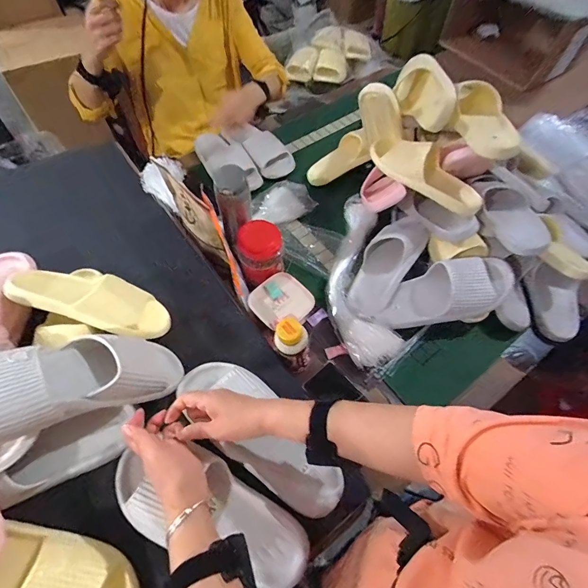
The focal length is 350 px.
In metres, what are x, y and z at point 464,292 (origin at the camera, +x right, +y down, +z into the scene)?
(0.333, -0.003, 0.687)

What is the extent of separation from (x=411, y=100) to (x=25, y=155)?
105.9 centimetres

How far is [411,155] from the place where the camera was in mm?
766

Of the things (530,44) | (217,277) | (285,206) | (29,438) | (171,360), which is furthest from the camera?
(530,44)

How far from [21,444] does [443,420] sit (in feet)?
1.600

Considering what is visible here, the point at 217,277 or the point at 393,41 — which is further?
the point at 393,41

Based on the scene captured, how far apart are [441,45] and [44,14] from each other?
1.770 meters

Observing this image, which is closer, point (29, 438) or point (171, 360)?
point (29, 438)

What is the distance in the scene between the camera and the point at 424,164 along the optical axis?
72.5 cm

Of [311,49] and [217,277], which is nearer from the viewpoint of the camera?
[217,277]

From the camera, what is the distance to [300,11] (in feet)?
7.555

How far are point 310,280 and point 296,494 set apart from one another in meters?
0.434

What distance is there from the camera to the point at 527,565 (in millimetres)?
211

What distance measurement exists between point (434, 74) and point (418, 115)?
0.238 feet

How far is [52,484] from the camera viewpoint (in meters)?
0.465

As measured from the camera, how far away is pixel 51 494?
481 millimetres

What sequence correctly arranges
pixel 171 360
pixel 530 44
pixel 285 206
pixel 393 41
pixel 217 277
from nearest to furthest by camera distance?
1. pixel 171 360
2. pixel 217 277
3. pixel 285 206
4. pixel 530 44
5. pixel 393 41

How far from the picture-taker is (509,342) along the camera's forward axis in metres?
0.753

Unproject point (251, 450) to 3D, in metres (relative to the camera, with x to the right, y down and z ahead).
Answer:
(-0.061, 0.223, 0.500)

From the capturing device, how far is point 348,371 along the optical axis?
687 millimetres

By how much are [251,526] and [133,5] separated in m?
1.127

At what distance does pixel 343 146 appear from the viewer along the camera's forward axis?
3.048 feet

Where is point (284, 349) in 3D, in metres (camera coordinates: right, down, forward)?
(-0.015, 0.091, 0.577)
